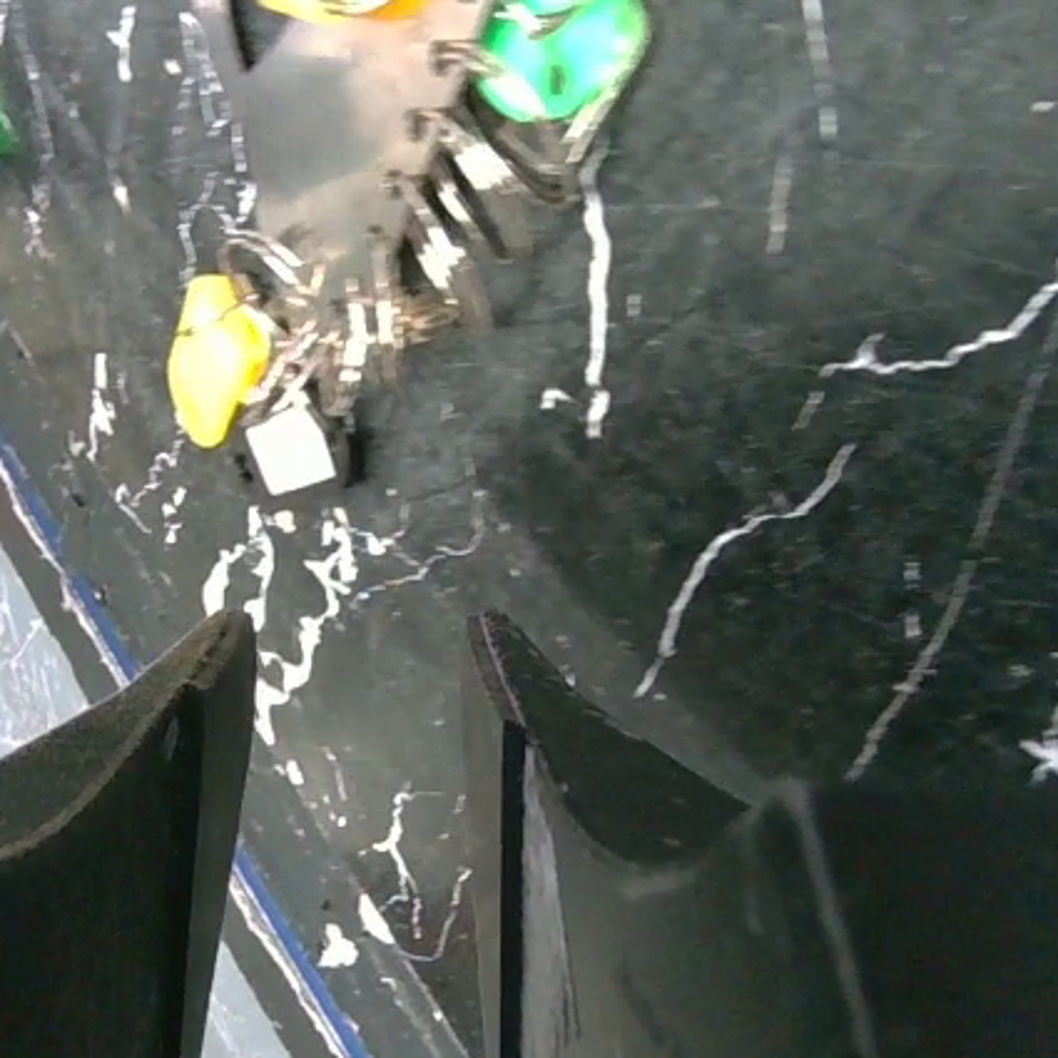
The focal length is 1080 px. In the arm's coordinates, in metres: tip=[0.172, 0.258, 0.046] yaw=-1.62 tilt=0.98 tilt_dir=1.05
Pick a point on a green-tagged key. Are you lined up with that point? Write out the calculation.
Green-tagged key: pixel (556, 70)
Where the gripper would land if lowered straight down: (520, 559)
Offset right in the picture ≈ 0.004 m
Offset up in the picture ≈ 0.071 m
Picture right, in the arm's axes = (cos(yaw), sin(yaw)) = (cos(-1.62), sin(-1.62)) = (-0.049, -0.999)
Picture up, in the arm's axes = (-sin(yaw), cos(yaw)) = (0.999, -0.049)
Move = offset right * picture right + offset up * picture up = 0.004 * (-0.049, -0.999) + 0.071 * (0.999, -0.049) = (0.071, -0.007) m
Goal = tip + move = (0.172, 0.258) + (0.071, -0.007) = (0.243, 0.251) m
Distance to move = sqrt(0.071^2 + (-0.007)^2) = 0.071 m
Lined up (within 0.02 m)? 0.071 >= 0.02, so no
